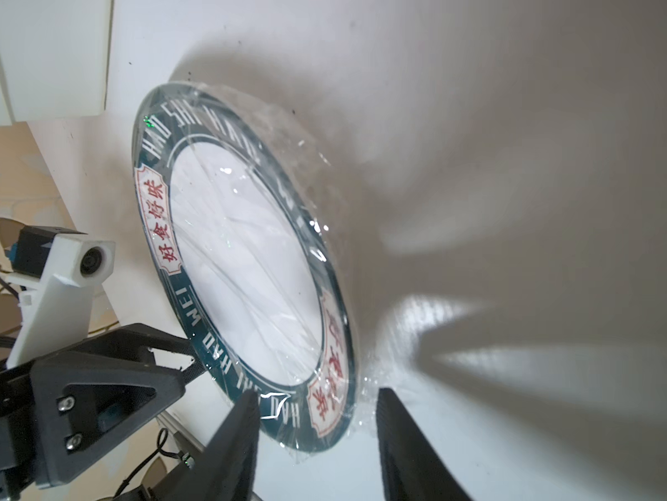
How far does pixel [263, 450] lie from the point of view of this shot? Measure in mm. 223 mm
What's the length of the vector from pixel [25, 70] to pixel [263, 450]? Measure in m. 0.288 m
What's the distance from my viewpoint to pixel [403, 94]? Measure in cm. 7.2 cm
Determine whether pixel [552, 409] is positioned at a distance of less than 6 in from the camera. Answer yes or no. Yes
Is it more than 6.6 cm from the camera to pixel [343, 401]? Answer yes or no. Yes
